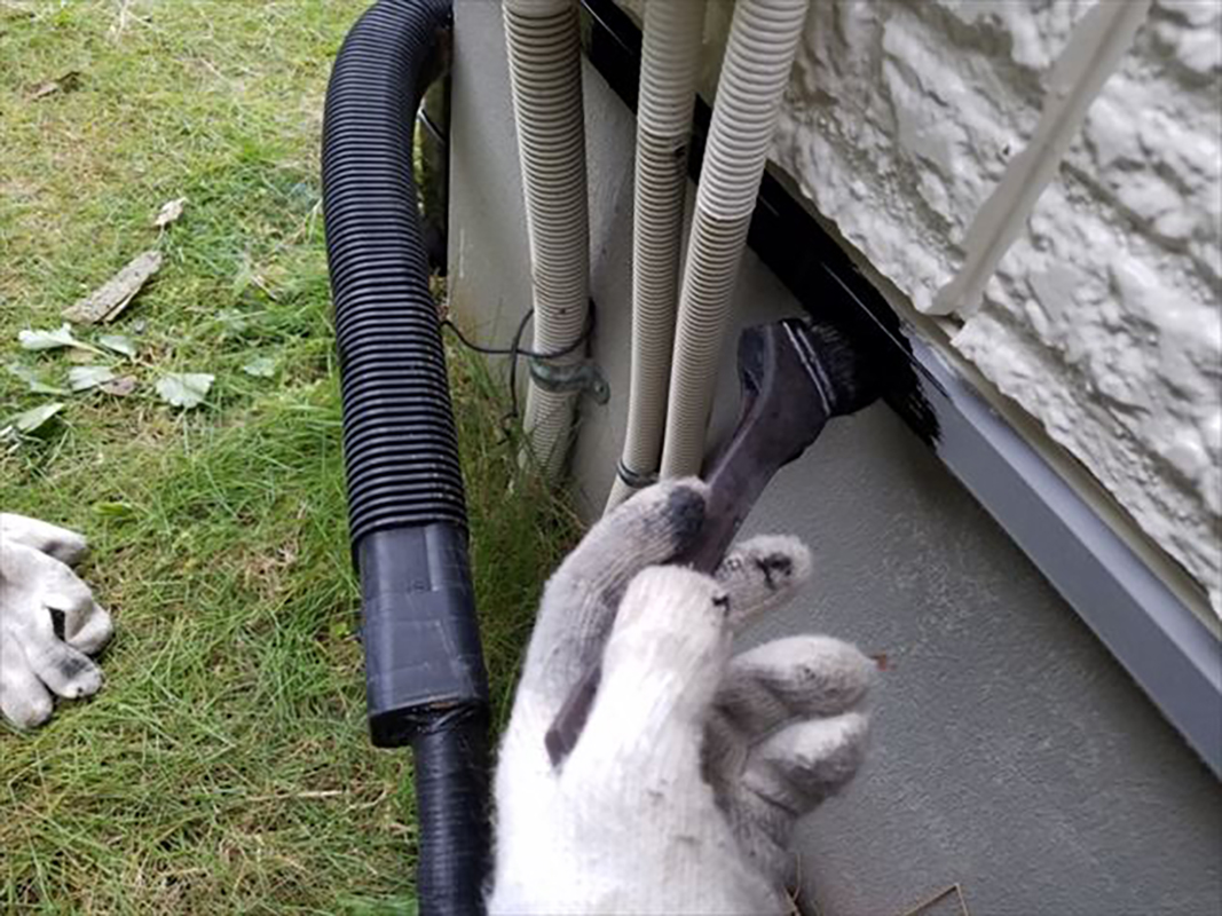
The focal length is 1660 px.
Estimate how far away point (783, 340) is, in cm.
67.6
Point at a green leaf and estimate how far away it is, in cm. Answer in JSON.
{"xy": [53, 340], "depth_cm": 115.7}
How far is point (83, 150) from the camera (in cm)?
132.4
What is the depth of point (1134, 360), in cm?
58.0
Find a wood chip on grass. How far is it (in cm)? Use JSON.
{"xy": [115, 291], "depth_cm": 119.7}
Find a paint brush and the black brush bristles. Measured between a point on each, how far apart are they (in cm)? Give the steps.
Paint brush: pixel (757, 451), depth ≈ 65.3 cm
Black brush bristles: pixel (834, 366), depth ≈ 67.3 cm
Difference across the image ≈ 4.7 cm
Depth difference = 67.3 − 65.3 = 2.0 cm
Straight-line distance = √(difference across the image² + depth difference²) = √(4.7² + 2.0²) = 5.1 cm
